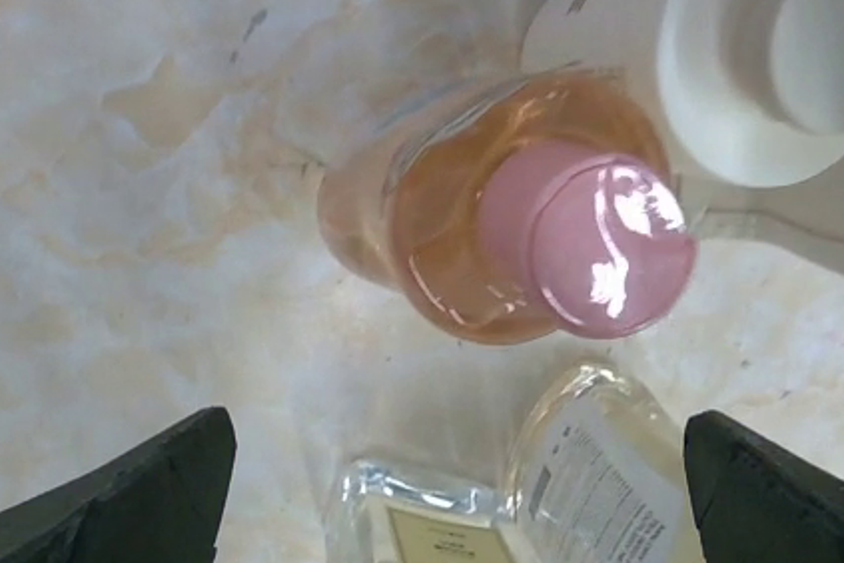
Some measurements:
Does the pink cap at pixel (579, 220) surpass 2 cm in width? Answer yes or no. Answer: yes
Camera-to-pink cap at pixel (579, 220) range? Roughly is fine. Answer: 12 cm
